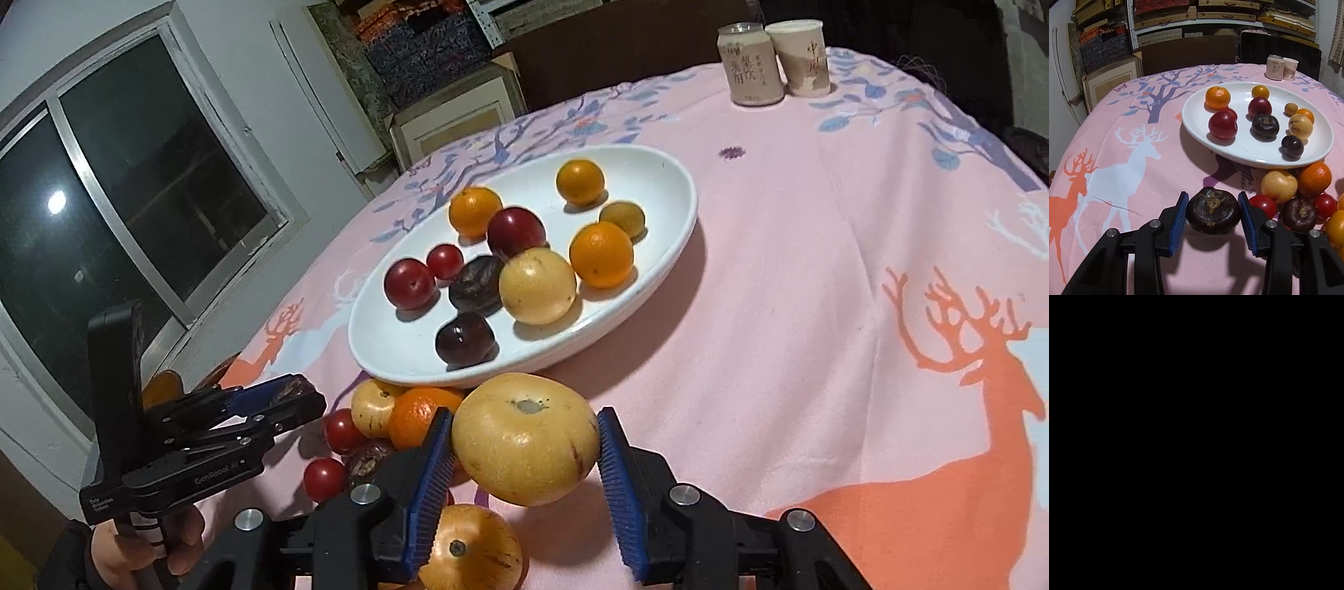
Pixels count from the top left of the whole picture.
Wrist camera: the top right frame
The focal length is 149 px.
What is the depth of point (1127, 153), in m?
0.199
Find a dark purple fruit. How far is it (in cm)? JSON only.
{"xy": [1213, 212], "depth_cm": 9.9}
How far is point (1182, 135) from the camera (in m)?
0.233
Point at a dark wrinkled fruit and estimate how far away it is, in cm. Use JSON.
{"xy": [1265, 126], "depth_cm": 19.6}
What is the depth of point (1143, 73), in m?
1.031
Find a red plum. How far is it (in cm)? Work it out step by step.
Location: (1222, 125)
Opposite edges: (1222, 108), (1222, 140)
Apparent size = 140 - 108 = 32 px
Physical size ≈ 4.2 cm
Depth = focal length · physical size / apparent size = 149 · 4.2 / 32 = 19.6 cm
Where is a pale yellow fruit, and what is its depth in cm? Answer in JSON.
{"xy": [1300, 126], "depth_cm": 18.1}
